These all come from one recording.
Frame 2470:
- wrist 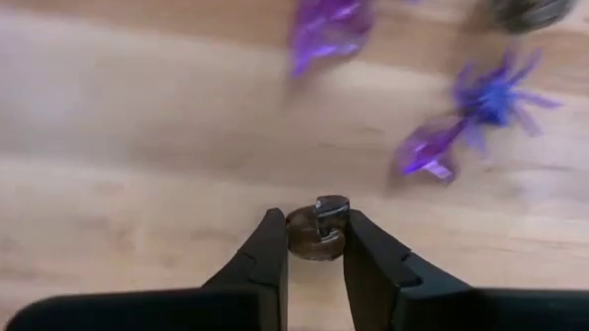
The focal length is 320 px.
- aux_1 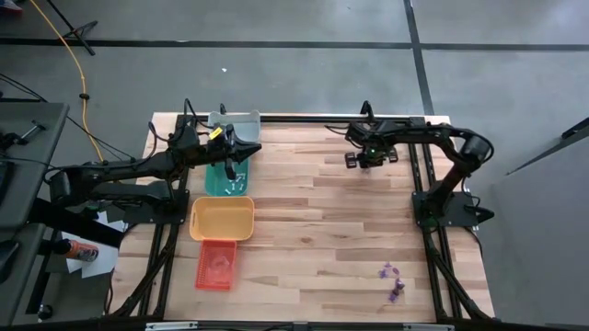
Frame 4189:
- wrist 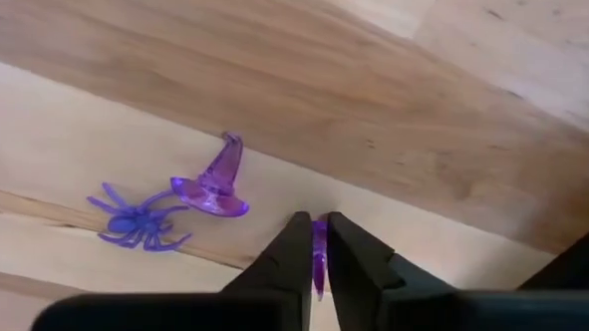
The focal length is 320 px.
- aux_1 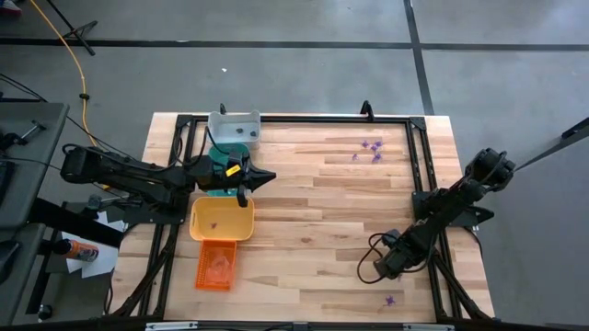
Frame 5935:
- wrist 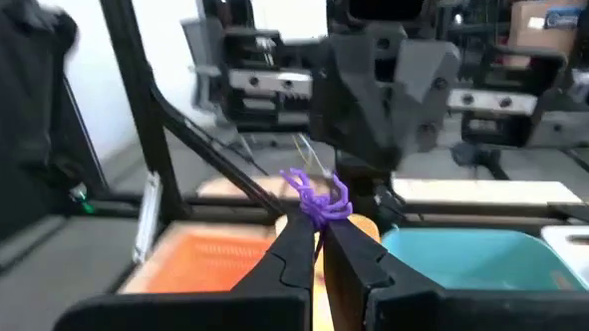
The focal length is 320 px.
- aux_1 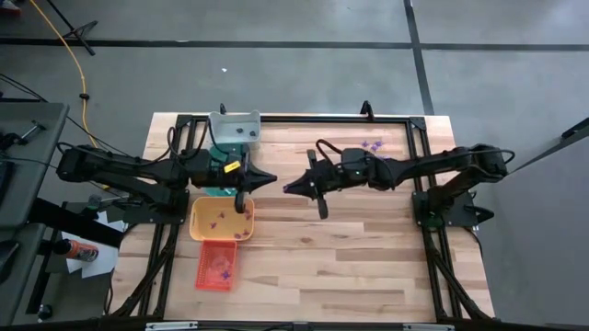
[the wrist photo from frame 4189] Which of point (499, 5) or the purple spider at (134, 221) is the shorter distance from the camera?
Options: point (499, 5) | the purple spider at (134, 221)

point (499, 5)

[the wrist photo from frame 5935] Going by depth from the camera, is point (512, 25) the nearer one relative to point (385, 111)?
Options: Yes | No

No

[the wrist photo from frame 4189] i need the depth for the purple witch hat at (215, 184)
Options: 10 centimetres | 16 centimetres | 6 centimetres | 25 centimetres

10 centimetres

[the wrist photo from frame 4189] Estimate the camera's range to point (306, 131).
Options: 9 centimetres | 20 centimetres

9 centimetres

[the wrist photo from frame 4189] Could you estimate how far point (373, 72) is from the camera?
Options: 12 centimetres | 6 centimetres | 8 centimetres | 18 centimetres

8 centimetres

